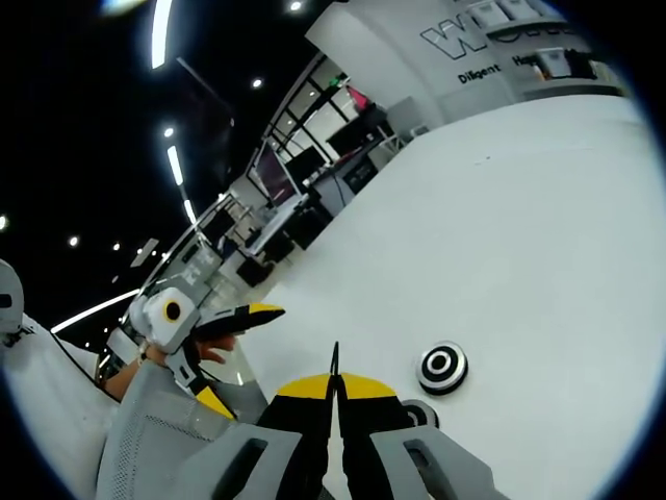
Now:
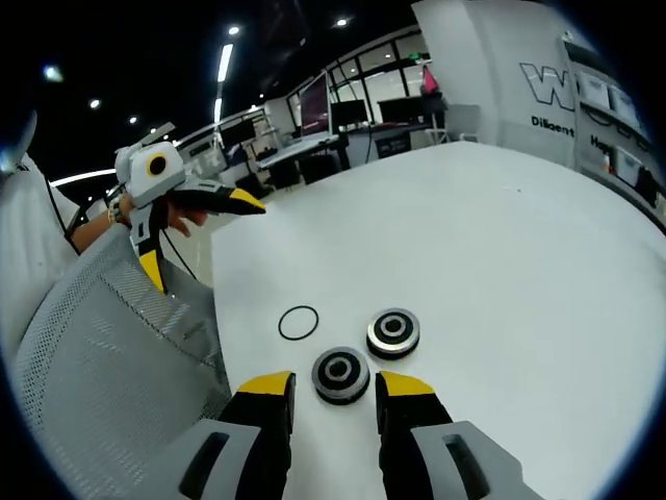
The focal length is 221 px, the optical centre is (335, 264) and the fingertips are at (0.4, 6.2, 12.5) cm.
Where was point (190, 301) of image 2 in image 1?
[249, 406]
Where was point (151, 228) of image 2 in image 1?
[193, 368]
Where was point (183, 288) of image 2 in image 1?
[240, 400]
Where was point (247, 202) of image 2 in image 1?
[266, 311]
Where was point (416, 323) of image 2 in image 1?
[458, 348]
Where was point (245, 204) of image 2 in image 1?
[265, 313]
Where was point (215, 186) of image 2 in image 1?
[232, 310]
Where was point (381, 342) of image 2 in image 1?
[434, 382]
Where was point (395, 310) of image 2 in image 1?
[435, 347]
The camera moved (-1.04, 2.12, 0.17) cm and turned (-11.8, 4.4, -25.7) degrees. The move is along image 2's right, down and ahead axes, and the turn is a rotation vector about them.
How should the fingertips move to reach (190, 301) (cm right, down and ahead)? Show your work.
Match in image 1: (249, 406)
Lens distortion: too large to triangulate
Depth by eye ≈ 26.5 cm
Right of the camera ≈ -20.8 cm
Down from the camera ≈ 5.4 cm
From the fingertips = (right, down, depth) − fingertips = (-20.8, 5.4, 26.5) − (0.4, 6.2, 12.5) = (-21.2, -0.8, 14.0) cm
If I closed now, would that point be between the fingertips? no
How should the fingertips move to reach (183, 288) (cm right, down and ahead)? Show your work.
Match in image 1: (240, 400)
Lens distortion: too large to triangulate
Depth by eye ≈ 26.8 cm
Right of the camera ≈ -22.4 cm
Down from the camera ≈ 3.5 cm
From the fingertips = (right, down, depth) − fingertips = (-22.4, 3.5, 26.8) − (0.4, 6.2, 12.5) = (-22.8, -2.7, 14.3) cm
If I closed now, would that point be between the fingertips? no
